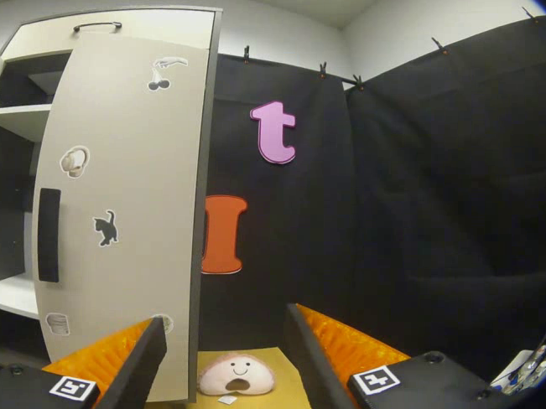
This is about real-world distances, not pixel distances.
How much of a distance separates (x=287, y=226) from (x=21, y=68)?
106.7cm

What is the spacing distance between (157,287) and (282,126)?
93.5 centimetres

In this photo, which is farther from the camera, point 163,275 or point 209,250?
point 209,250

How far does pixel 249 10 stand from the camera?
5.165 feet

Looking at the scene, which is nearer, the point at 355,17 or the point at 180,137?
the point at 180,137

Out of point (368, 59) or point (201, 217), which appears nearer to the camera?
point (201, 217)

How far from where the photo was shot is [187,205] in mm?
401

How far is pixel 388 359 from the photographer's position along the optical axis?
8.8 cm

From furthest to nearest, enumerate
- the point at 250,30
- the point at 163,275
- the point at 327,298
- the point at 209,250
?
the point at 250,30 > the point at 327,298 > the point at 209,250 > the point at 163,275

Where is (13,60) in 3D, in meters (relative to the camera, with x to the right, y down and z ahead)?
(-0.573, -0.394, 0.307)

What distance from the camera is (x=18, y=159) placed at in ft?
1.63

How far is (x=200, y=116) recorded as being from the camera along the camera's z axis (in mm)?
421

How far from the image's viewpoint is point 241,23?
4.900 ft

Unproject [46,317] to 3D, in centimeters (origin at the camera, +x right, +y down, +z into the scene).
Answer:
(-33.8, 20.9, 27.1)

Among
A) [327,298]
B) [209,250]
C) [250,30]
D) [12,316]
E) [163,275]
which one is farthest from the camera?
[250,30]

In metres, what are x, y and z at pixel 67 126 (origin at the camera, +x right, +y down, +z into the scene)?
(-0.309, -0.140, 0.307)

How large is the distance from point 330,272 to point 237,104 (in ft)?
2.95

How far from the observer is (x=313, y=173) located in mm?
1125

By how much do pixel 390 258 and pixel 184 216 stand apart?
0.91 metres

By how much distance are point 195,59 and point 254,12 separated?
181.1 cm

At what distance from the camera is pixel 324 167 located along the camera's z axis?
1151mm

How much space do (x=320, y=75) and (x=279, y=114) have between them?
43.4 cm

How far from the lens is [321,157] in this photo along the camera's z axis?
115.4cm
